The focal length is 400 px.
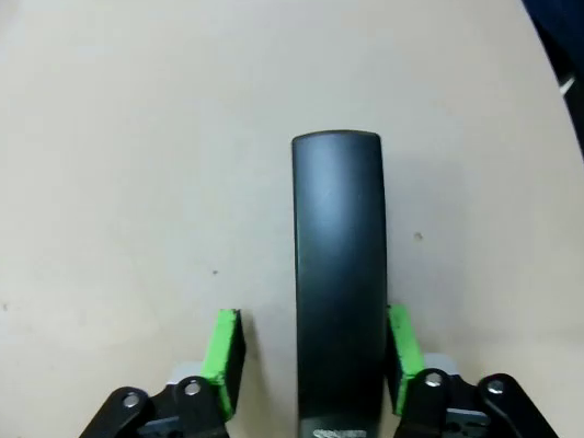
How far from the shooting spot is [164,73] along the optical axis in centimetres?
18.5

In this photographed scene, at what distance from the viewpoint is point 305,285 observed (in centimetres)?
11.2

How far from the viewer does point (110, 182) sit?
0.581 ft

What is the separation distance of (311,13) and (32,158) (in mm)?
166

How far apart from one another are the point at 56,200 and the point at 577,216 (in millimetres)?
256

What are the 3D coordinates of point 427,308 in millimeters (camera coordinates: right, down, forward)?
(56, 37, 156)

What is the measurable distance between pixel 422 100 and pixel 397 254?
0.236 ft

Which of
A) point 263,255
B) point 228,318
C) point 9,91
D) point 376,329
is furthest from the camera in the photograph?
point 9,91

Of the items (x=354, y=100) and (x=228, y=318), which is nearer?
(x=228, y=318)

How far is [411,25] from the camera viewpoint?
17.9 centimetres

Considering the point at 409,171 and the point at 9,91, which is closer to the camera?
the point at 409,171

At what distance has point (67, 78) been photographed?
19.1cm

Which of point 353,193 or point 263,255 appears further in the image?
point 263,255

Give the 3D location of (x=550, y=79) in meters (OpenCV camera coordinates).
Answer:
(0.134, -0.073, 0.169)

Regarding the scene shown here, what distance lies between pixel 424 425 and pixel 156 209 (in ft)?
0.459

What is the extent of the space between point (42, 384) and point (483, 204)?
0.230 metres

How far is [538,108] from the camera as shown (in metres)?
0.167

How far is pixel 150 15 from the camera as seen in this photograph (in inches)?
7.58

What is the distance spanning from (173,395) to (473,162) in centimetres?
15.1

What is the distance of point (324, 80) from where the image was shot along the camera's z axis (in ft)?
0.580

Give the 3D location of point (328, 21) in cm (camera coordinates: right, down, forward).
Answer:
(1.8, -9.9, 18.3)

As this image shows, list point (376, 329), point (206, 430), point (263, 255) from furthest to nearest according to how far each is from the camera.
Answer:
point (263, 255)
point (376, 329)
point (206, 430)

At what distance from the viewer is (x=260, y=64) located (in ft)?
0.594
